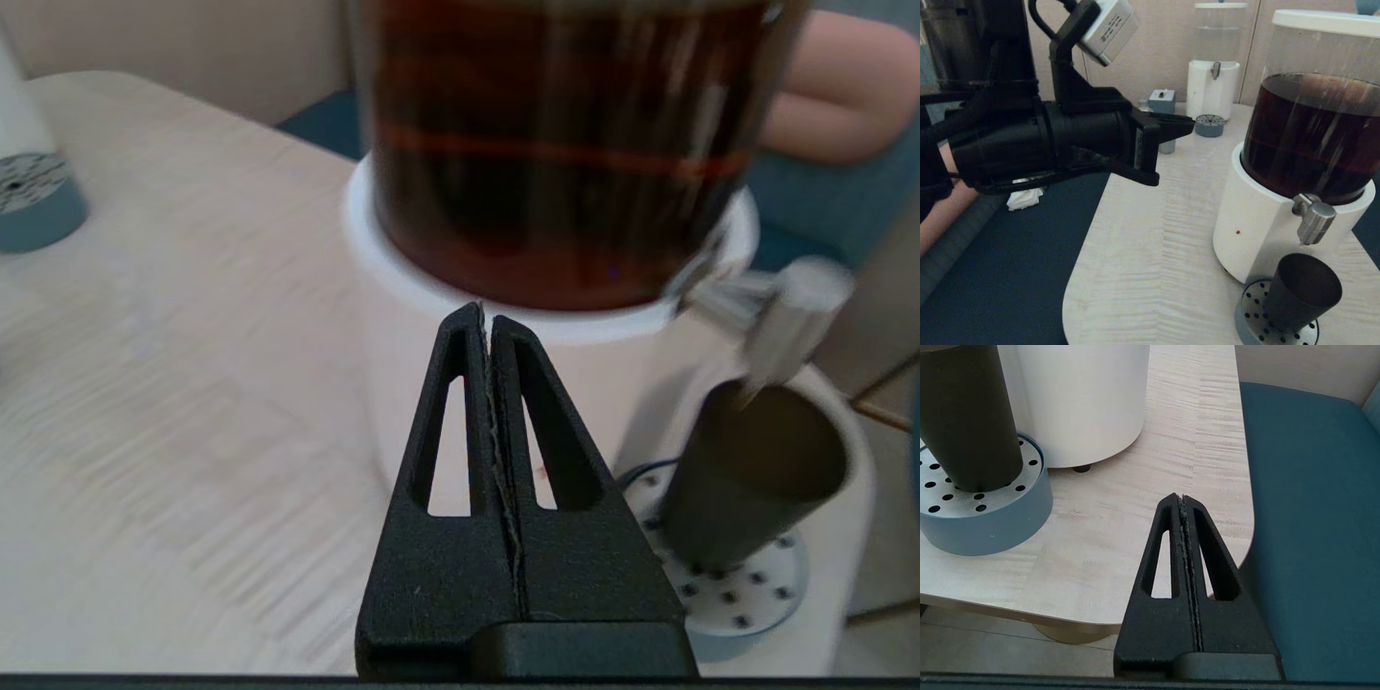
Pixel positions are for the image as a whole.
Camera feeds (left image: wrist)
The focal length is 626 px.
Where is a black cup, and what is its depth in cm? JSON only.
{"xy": [746, 488], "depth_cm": 30.3}
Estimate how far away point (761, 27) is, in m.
0.196
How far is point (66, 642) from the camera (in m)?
0.406
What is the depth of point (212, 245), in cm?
68.3
